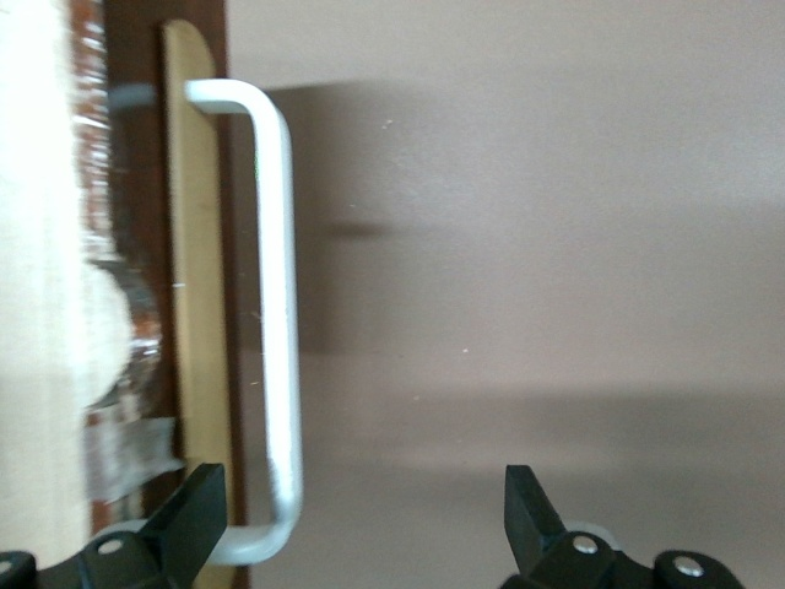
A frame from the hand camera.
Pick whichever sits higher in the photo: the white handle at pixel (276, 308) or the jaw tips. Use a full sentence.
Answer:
In the photo, the white handle at pixel (276, 308) appears higher than the jaw tips.
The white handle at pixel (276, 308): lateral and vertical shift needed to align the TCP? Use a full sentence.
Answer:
The end effector points straight at the white handle at pixel (276, 308) after shifting 3.0 centimetres to the left and 5.9 centimetres up.
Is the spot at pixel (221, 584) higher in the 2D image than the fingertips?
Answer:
No.
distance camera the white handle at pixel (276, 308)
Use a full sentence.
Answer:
The camera sees the white handle at pixel (276, 308) at a depth of 16.0 centimetres.
